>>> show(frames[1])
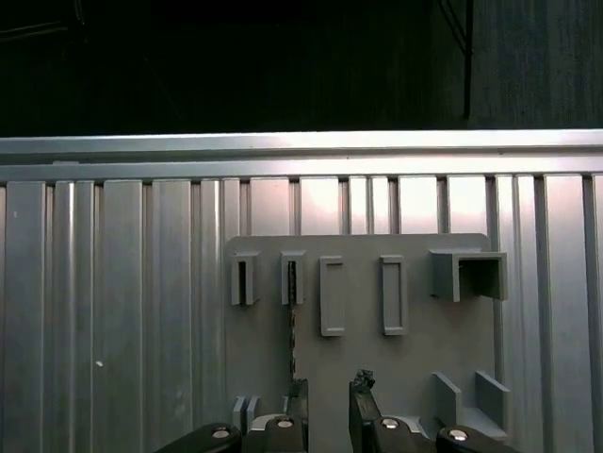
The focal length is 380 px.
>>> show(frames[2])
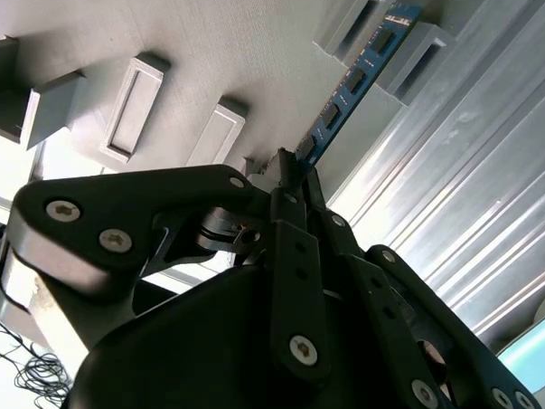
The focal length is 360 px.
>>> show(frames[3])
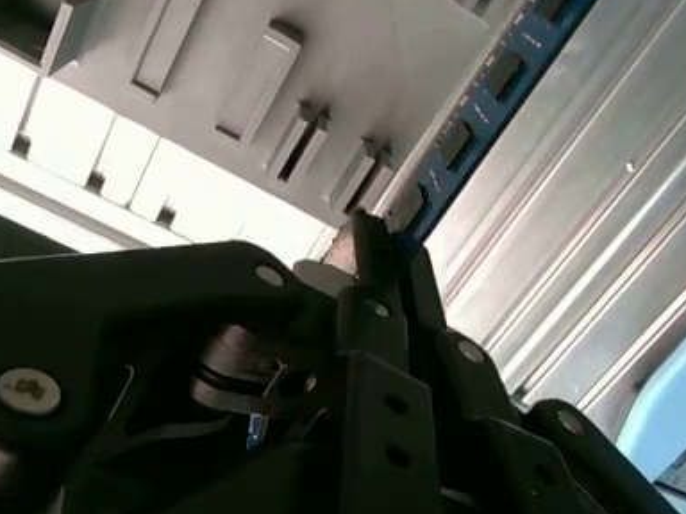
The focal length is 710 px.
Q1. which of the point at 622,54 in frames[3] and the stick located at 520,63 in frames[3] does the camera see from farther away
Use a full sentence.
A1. Checking the point at 622,54 in frames[3] against the stick located at 520,63 in frames[3], the farther from the camera turns out to be the point at 622,54 in frames[3].

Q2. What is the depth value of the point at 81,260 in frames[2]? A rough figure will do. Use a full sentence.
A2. Looking through the camera, the point at 81,260 in frames[2] is about 68 mm away.

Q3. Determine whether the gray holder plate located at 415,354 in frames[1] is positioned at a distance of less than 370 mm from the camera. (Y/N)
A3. Y.

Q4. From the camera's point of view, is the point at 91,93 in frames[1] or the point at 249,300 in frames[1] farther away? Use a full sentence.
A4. Of the point at 249,300 in frames[1] and the point at 91,93 in frames[1], the one with the larger depth is the point at 91,93 in frames[1].

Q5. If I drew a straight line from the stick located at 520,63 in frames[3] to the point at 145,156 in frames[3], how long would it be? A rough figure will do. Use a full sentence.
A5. Measured point to point, the stick located at 520,63 in frames[3] and the point at 145,156 in frames[3] are 251 mm apart.

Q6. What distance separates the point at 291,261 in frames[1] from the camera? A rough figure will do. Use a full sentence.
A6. The depth of the point at 291,261 in frames[1] is 272 mm.

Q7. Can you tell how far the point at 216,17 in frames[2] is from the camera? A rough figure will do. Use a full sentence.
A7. The point at 216,17 in frames[2] has a depth from the camera of 174 mm.

